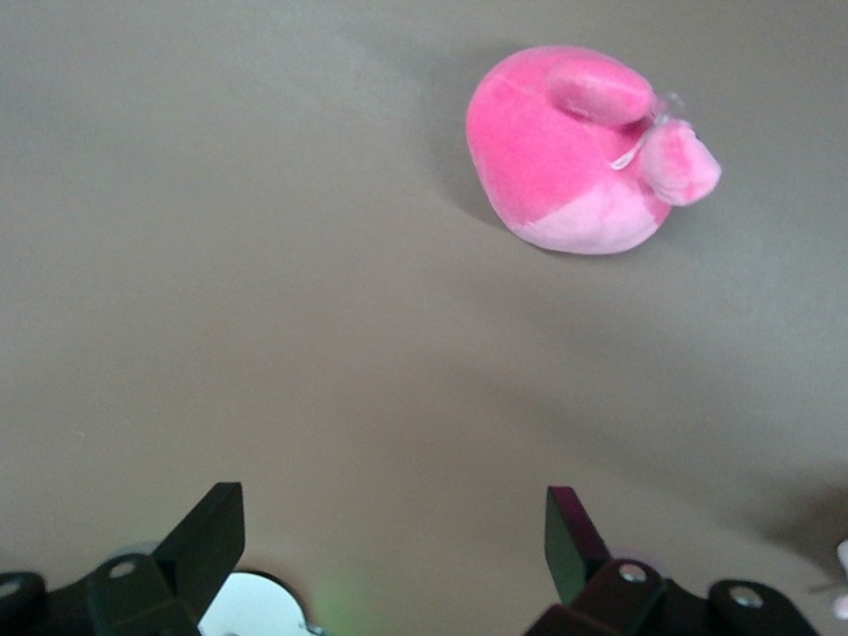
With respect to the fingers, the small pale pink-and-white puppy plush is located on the right.
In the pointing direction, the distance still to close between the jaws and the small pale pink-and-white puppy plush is 19.3 cm.
